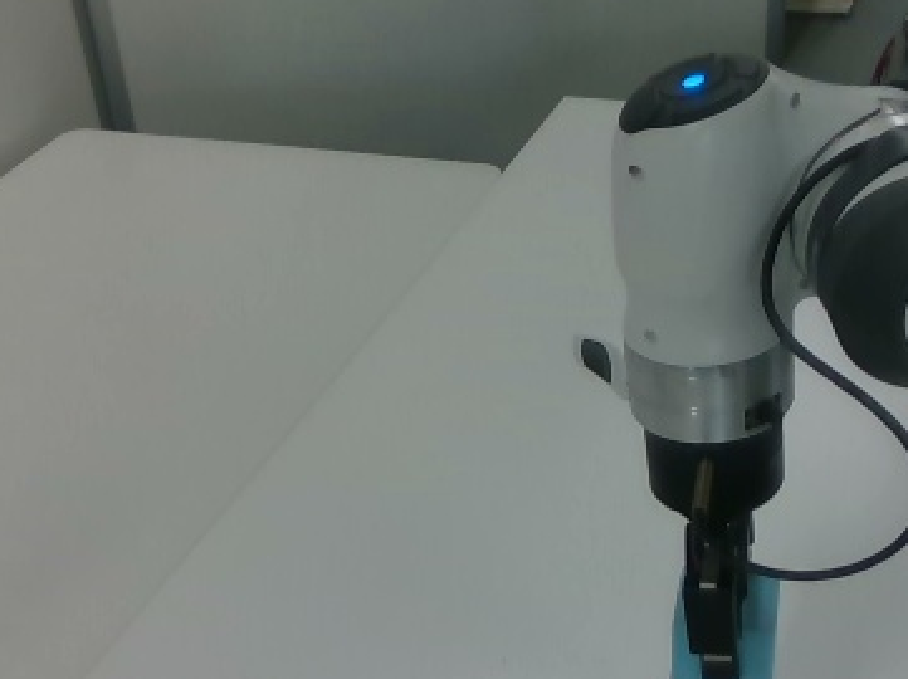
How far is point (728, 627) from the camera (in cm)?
83.4
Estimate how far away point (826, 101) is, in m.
0.718
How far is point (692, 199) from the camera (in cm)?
70.6
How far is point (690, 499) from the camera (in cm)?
82.0
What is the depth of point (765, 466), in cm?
81.2
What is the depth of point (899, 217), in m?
0.656
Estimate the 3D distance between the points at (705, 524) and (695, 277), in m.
0.154
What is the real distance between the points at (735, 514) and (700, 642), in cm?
8.0
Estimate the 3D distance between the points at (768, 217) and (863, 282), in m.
0.075
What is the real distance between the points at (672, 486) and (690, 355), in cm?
9.1
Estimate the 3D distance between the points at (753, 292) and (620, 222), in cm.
7.3
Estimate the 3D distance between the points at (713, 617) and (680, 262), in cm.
20.8
